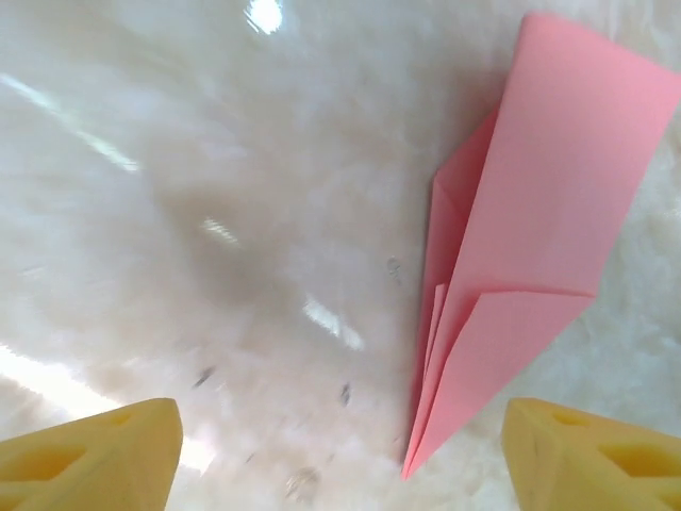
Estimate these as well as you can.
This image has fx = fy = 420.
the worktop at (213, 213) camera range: 14.3 cm
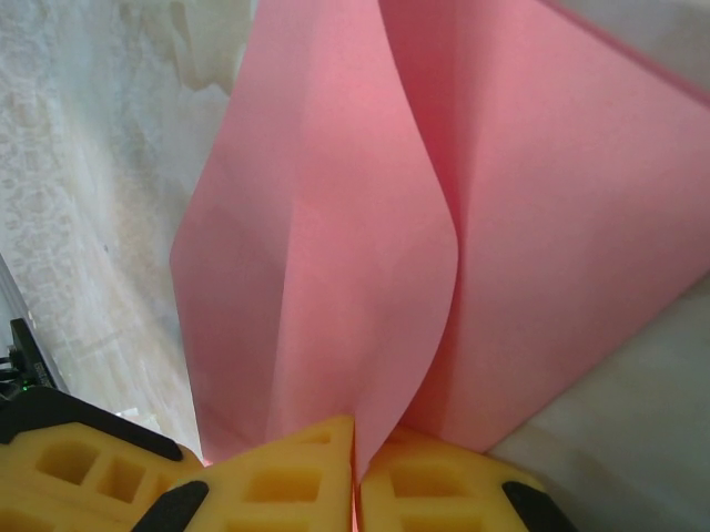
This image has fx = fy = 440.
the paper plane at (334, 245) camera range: 8.6 cm
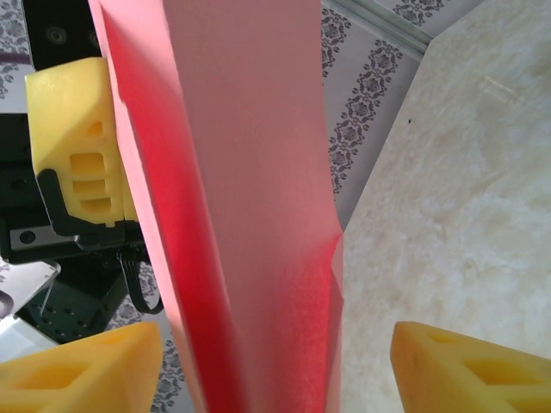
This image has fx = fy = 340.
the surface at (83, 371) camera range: 6.8 cm
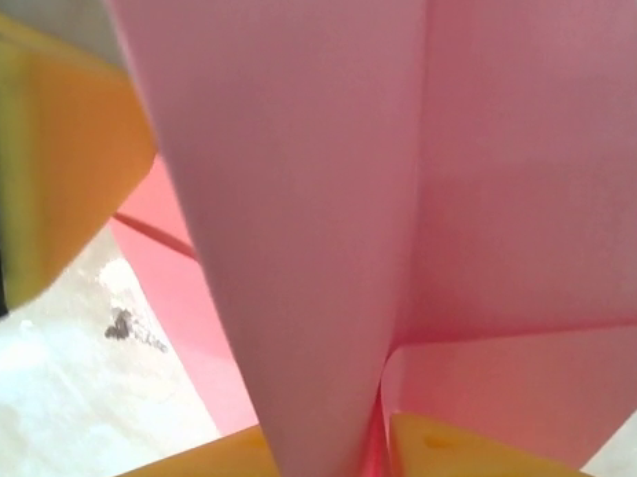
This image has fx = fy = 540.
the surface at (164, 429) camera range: 12.3 cm
